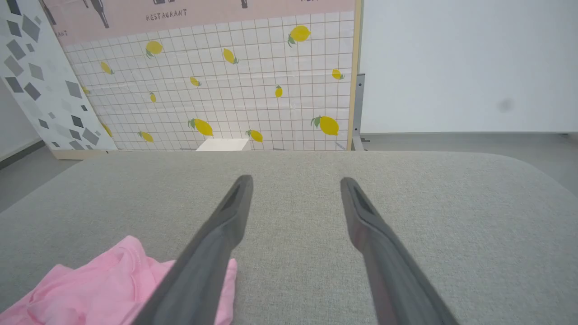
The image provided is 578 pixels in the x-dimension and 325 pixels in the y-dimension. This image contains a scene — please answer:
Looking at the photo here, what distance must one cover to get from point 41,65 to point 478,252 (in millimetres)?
1566

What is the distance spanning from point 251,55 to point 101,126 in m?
0.859

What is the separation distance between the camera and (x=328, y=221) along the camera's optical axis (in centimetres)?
30.0

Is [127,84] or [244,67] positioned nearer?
[244,67]

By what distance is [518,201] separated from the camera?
0.994 ft

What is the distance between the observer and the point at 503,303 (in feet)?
0.666

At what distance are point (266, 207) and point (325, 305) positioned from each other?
0.492 ft

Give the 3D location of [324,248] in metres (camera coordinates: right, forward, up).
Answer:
(0.045, 0.268, -0.104)

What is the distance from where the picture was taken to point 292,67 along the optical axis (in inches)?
30.52

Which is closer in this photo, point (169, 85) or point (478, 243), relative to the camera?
point (478, 243)

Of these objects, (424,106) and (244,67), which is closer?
(244,67)

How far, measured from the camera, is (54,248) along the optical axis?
29.9 centimetres

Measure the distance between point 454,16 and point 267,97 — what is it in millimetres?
725

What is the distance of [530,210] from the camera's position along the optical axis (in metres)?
0.288

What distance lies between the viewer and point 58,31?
833 millimetres

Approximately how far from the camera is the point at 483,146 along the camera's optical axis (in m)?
0.928

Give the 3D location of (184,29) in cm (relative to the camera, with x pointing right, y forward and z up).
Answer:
(-36.0, 76.5, 46.1)
